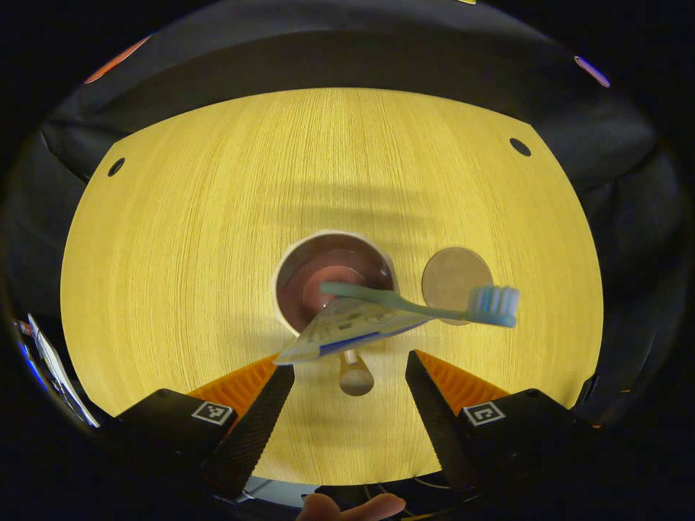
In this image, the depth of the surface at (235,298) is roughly 10.0 in.
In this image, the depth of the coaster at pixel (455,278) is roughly 10.6 in.
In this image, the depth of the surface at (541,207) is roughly 11.9 in.
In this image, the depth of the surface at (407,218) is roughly 11.2 in.
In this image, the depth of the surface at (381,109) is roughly 13.3 in.
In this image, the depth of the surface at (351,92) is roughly 13.7 in.
